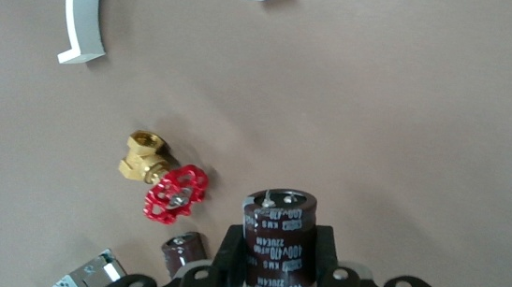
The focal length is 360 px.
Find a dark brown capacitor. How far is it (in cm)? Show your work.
Location: (183, 249)
Endpoints: (165, 260), (203, 246)
Size in pixels = √((203 − 165)² + (260 − 246)²) = 40 px
Actual size ≈ 3.1 cm
Depth = focal length × actual size ÷ size in pixels = 360 × 3.1 ÷ 40 = 27.9 cm
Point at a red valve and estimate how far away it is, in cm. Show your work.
Location: (169, 199)
Endpoints: (151, 219), (202, 171)
Size in pixels = √((202 − 151)² + (219 − 171)²) = 70 px
Actual size ≈ 4.9 cm
Depth = focal length × actual size ÷ size in pixels = 360 × 4.9 ÷ 70 = 25.2 cm
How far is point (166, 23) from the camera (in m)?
0.28
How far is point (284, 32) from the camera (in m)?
0.25
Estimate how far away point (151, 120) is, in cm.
30.3
